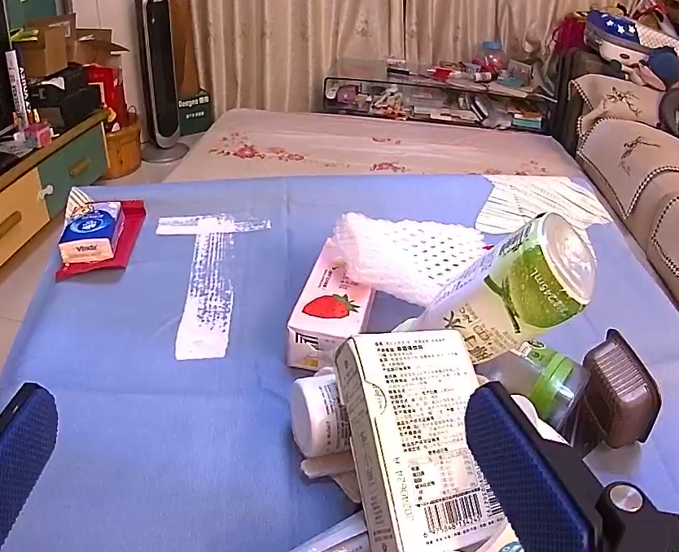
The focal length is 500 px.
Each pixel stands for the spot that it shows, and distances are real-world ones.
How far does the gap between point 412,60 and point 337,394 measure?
2.89 meters

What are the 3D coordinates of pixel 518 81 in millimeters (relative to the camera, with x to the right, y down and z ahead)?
(1005, -1024, 2462)

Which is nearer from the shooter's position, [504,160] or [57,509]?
[57,509]

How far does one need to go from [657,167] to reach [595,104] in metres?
0.61

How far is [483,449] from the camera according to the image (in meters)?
0.10

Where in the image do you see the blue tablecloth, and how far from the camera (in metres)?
[137,449], 0.285 metres

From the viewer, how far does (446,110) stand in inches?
98.87

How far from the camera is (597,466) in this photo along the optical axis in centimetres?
29.4

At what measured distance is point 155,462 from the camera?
279 millimetres

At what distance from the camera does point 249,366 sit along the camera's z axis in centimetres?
35.5

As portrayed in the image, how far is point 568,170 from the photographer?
6.856 feet

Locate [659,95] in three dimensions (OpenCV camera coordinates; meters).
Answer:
(1.542, -0.798, 1.895)

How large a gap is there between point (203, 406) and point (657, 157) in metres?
1.83

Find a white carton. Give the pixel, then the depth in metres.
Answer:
[408,440], 0.232 metres

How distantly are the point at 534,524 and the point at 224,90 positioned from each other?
10.053ft

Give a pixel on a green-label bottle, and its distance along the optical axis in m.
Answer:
[510, 286], 0.255 m

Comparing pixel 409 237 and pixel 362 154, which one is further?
pixel 362 154

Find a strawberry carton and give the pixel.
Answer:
(326, 311)

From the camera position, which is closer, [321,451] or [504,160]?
[321,451]

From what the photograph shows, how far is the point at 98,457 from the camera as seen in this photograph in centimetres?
27.4

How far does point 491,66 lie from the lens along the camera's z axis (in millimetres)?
2582

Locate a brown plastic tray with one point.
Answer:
[620, 388]

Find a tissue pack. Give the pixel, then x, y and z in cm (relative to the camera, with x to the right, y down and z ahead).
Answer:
(93, 230), at (-23.3, -4.3, 43.5)
